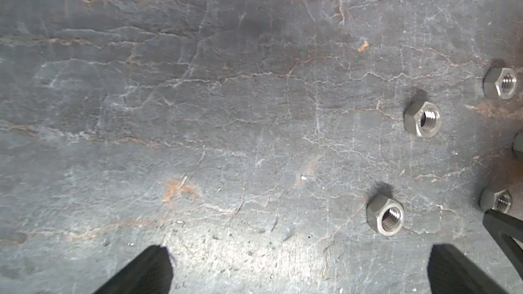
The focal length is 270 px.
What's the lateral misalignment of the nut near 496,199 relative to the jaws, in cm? Lining my fingers up with the nut near 496,199 takes a sideways move of 17.0 centimeters right.
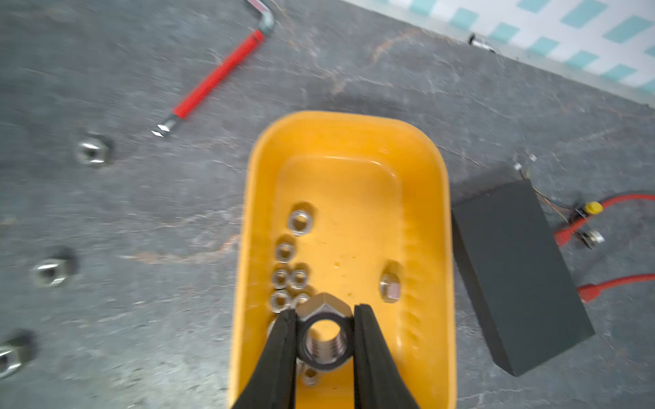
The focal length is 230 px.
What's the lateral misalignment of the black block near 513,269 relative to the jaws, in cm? Lining my fingers up with the black block near 513,269 takes a sideways move of 19.4 centimeters right.
